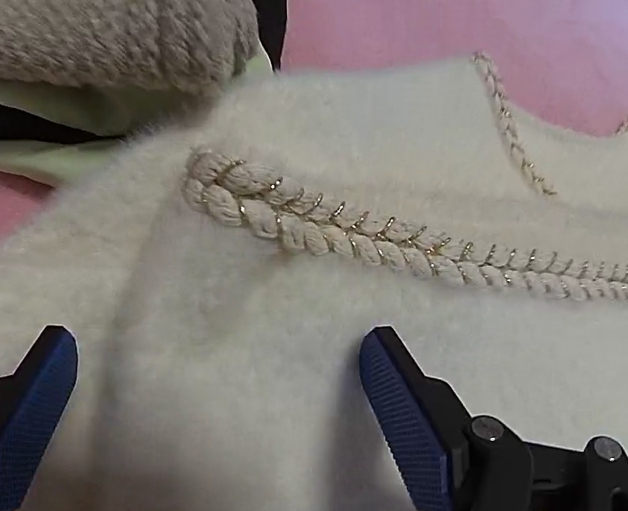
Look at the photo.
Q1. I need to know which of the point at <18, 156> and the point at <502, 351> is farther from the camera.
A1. The point at <502, 351>

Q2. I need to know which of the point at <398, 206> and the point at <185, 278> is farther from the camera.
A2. The point at <398, 206>

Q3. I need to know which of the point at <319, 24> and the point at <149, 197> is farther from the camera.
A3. The point at <319, 24>

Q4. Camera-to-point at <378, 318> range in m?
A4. 0.138 m

